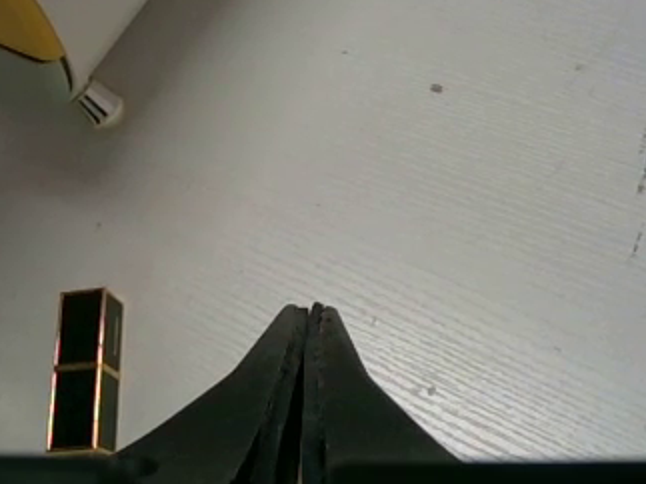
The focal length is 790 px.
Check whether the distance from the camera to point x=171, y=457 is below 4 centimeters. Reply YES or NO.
NO
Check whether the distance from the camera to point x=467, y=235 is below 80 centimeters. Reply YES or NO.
YES
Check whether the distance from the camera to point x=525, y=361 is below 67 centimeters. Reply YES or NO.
YES
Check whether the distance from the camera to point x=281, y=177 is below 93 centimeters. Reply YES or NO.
YES
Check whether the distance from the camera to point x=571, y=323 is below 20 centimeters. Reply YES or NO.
NO
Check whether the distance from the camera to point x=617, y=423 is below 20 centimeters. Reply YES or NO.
NO
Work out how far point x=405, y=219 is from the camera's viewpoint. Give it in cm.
37.7 centimeters
